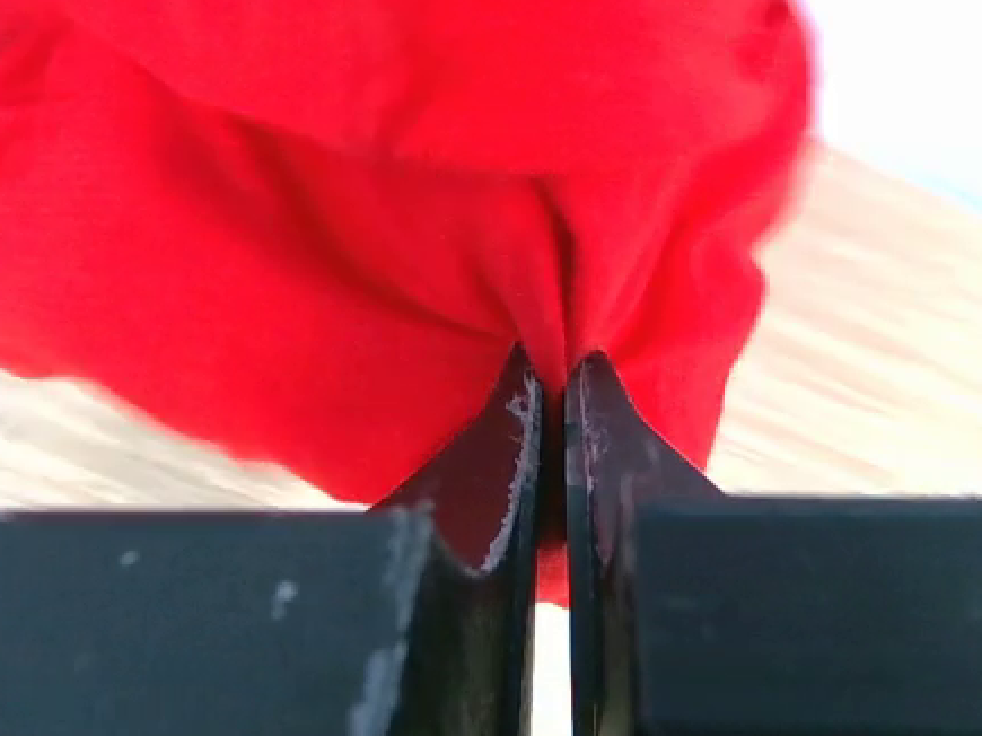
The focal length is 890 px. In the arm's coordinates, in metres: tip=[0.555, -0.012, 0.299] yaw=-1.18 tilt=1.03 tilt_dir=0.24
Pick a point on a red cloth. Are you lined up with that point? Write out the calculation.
Red cloth: at (305, 75)
Spot straight below the gripper: (421, 370)
Gap right in the image ≈ -0.045 m
Gap up in the image ≈ 0.056 m
Image right, in the arm's axes = (cos(yaw), sin(yaw)) = (cos(-1.18), sin(-1.18)) = (0.381, -0.925)
Image up, in the arm's axes = (-sin(yaw), cos(yaw)) = (0.925, 0.381)
Move = gap right × image right + gap up × image up = -0.045 × (0.381, -0.925) + 0.056 × (0.925, 0.381) = (0.035, 0.063) m
Goal = tip + move = (0.555, -0.012) + (0.035, 0.063) = (0.590, 0.051) m
Distance to move = √(0.035² + 0.063²) = 0.072 m
Lined up (within 0.02 m)? 0.072 ≥ 0.02, so no
